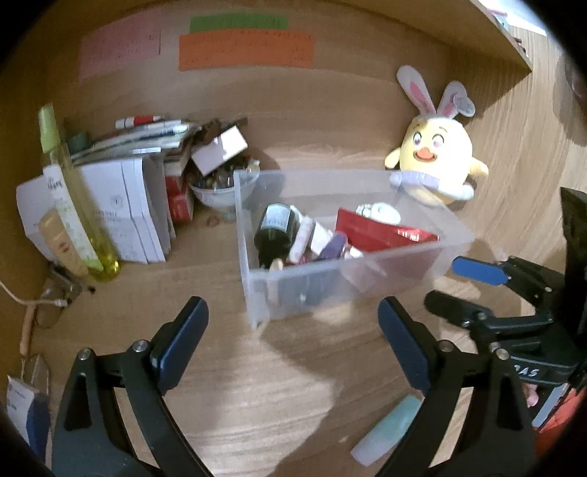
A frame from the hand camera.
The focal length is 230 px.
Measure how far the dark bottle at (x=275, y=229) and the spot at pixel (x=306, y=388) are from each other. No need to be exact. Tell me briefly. The distance is about 6 inches.
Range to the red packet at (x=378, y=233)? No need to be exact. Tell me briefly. Somewhere near 9 inches.
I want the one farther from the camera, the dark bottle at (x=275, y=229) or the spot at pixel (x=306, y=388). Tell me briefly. The dark bottle at (x=275, y=229) is the more distant one.
